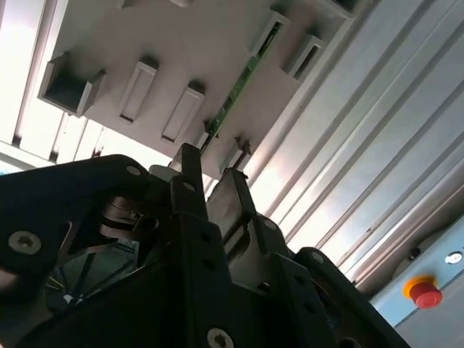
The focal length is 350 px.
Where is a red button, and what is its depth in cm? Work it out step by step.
Position in the image: (426, 296)
Opposite edges: (418, 282), (433, 306)
Apparent size = sqrt((433 - 418)**2 + (306 - 282)**2) = 28 px
Actual size ~ 2.9 cm
Distance = focal length * actual size / apparent size = 350 * 2.9 / 28 = 36.2 cm
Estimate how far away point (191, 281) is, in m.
0.076
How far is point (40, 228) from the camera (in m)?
0.078
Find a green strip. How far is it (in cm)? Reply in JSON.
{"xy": [252, 64], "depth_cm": 29.2}
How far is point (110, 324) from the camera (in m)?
0.067
